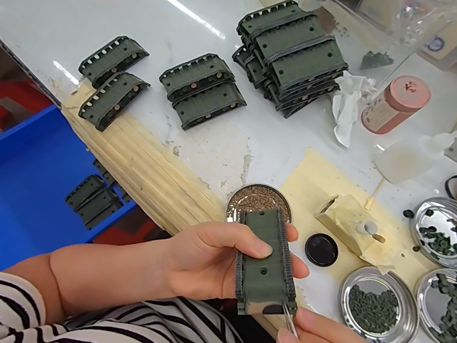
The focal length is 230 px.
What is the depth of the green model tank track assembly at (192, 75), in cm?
32.5
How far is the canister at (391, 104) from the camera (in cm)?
28.7
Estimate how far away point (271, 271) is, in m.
0.182
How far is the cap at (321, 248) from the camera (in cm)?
26.4
